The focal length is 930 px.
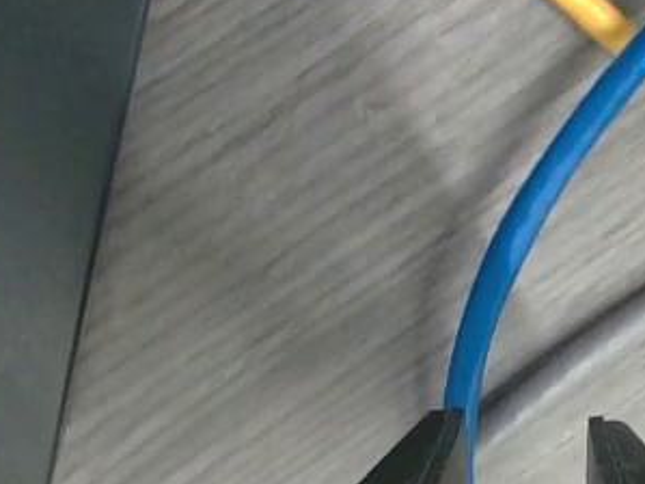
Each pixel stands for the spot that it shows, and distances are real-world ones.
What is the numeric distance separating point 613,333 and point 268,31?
8.2cm

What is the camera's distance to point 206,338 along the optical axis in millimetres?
164

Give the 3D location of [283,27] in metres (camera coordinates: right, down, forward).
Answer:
(-0.005, -0.032, 0.149)

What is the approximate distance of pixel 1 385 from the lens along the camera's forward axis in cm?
13.7

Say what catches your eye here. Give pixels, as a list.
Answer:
- blue cable (574, 145)

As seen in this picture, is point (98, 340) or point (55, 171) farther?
point (98, 340)

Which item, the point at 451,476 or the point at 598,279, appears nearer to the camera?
the point at 451,476

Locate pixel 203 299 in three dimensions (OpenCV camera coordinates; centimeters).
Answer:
(-1.9, 1.0, 16.2)

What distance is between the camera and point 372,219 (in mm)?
160

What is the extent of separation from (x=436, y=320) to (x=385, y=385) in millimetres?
15

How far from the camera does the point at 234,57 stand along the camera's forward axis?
14.9cm

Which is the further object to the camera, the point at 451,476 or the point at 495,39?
the point at 495,39

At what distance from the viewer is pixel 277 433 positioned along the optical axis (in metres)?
0.172

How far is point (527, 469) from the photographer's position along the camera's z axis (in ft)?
0.596

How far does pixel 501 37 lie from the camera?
0.499ft

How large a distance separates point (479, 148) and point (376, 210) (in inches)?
0.80

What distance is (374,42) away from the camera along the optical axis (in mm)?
150

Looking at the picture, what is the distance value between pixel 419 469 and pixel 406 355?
58mm
